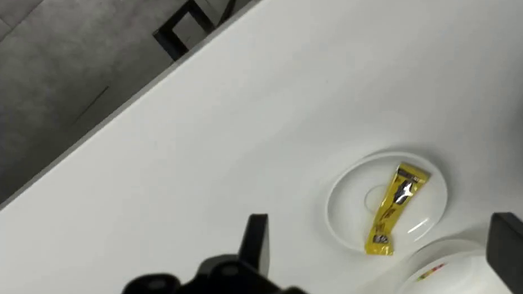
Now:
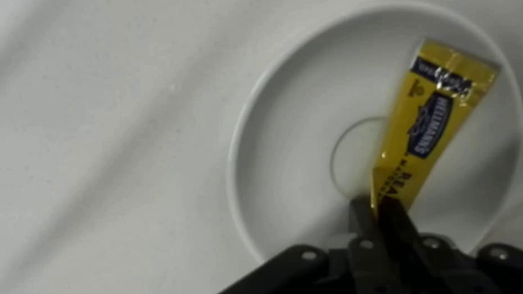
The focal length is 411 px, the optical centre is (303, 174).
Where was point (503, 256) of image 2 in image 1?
on the gripper
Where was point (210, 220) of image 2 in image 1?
[318, 215]
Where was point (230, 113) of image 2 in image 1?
[337, 180]
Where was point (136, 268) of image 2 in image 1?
[285, 226]
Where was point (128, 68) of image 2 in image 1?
[306, 160]
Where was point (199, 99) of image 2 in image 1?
[327, 174]
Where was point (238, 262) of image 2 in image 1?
[323, 232]
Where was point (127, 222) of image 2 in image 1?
[288, 209]
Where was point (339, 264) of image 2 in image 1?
on the gripper
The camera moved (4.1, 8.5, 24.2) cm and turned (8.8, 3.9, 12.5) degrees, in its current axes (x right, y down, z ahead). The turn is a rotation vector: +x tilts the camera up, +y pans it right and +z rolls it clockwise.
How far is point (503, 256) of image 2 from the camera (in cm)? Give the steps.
Same point in image 1: it moves with the camera, so can't triangulate
Estimated depth ≈ 11.8 cm
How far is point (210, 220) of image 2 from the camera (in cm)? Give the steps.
Same point in image 1: (318, 215)
Lens distortion: small
With the camera's turn undone = (318, 215) rotated by (-8.8, -3.9, -12.5) degrees = (306, 278)
Shift in x = 306 − 210 = 96 px
Pixels from centre = 306 − 303 = 3 px
Depth = (focal length × move right − pixels from centre × move ahead) / shift = (411 × 4.1 − 3 × 24.2) / 96 = (1685.1 − 72.6) / 96 = 1612.5 / 96 = 16.8 cm
